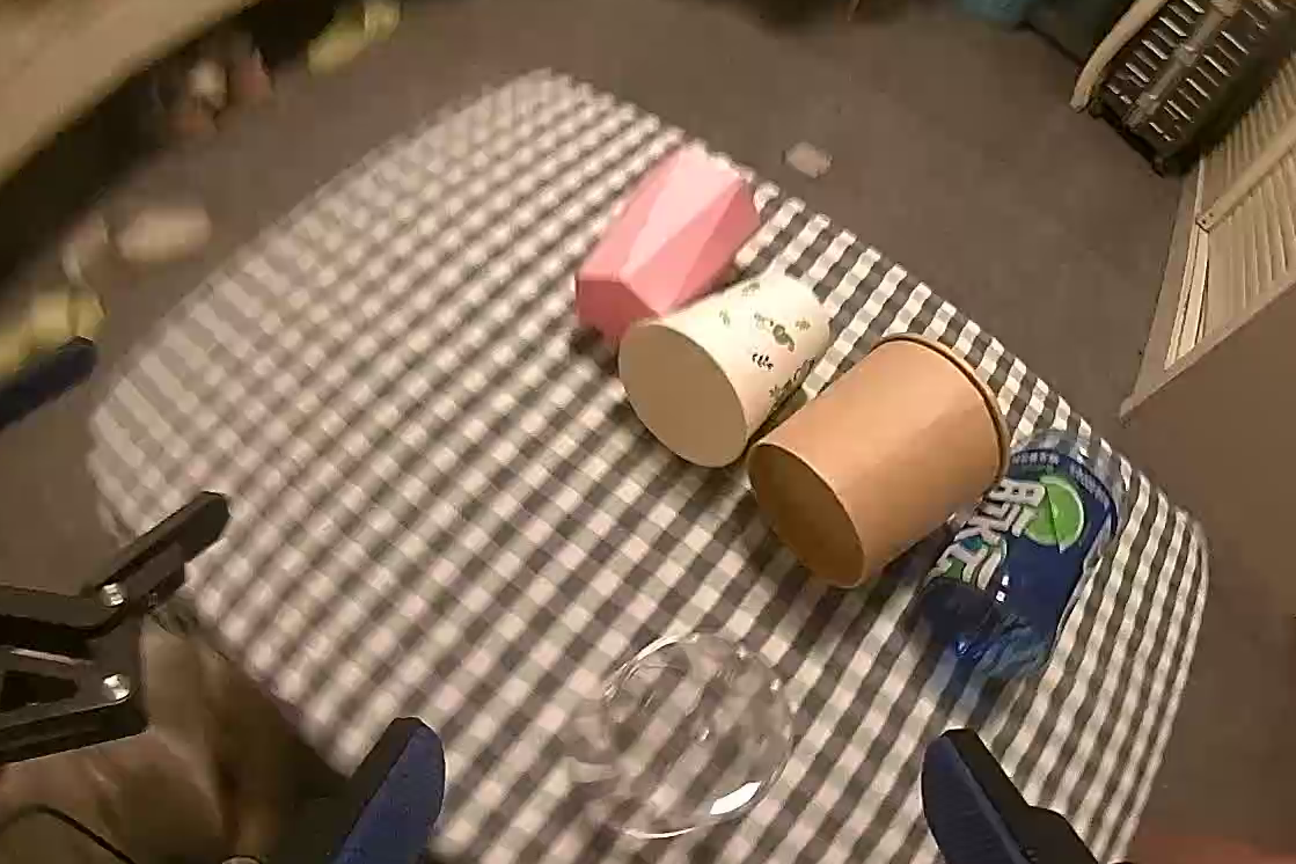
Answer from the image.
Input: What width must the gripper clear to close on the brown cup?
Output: about 73 millimeters
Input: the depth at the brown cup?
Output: about 268 millimeters
